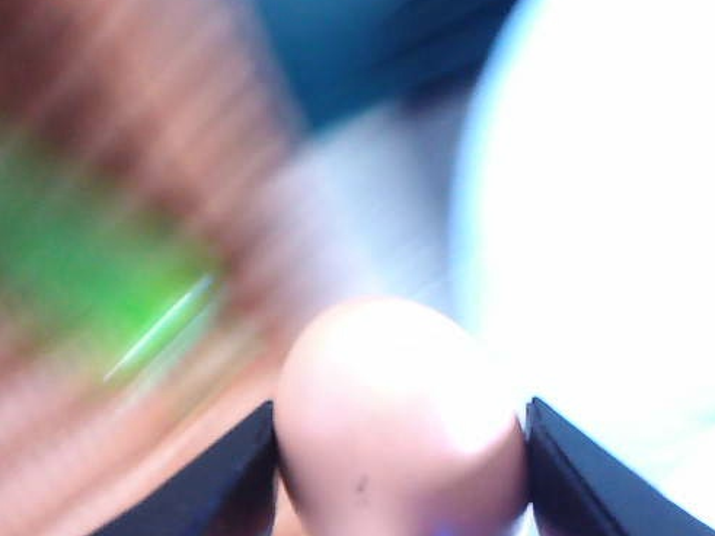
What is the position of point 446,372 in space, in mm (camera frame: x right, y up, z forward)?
(13, -16, 99)

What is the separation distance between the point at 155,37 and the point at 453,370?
0.487 ft

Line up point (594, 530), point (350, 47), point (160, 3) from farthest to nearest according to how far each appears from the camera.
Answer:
point (350, 47) > point (160, 3) > point (594, 530)

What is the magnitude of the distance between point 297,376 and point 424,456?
0.024m

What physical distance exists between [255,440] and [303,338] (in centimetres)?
1.8

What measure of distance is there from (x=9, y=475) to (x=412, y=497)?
16.9 centimetres

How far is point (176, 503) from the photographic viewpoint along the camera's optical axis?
0.089m

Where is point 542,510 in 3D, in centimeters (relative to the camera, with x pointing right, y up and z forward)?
(2.9, -3.8, 10.4)

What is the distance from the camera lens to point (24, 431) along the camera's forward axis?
216 mm

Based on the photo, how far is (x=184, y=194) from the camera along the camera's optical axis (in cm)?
20.8

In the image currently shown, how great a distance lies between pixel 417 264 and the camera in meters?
0.268

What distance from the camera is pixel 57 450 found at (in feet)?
0.718

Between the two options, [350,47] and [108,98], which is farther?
[350,47]

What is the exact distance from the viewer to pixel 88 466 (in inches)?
8.72

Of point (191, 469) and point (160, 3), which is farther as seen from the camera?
point (160, 3)

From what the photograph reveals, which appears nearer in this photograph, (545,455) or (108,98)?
(545,455)

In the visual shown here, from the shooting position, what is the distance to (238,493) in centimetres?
9.3

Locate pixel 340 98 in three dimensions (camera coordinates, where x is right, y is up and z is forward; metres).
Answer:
(-0.007, 0.068, 0.264)

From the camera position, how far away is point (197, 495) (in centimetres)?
9.0

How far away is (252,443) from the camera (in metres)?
0.106

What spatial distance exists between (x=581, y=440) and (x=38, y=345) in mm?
177

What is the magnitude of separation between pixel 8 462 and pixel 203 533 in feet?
0.528

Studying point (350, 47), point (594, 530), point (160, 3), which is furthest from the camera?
point (350, 47)
